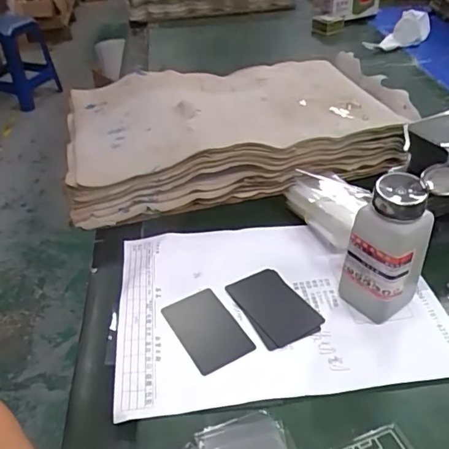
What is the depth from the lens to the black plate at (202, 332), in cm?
42.5
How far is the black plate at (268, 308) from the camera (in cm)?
44.3
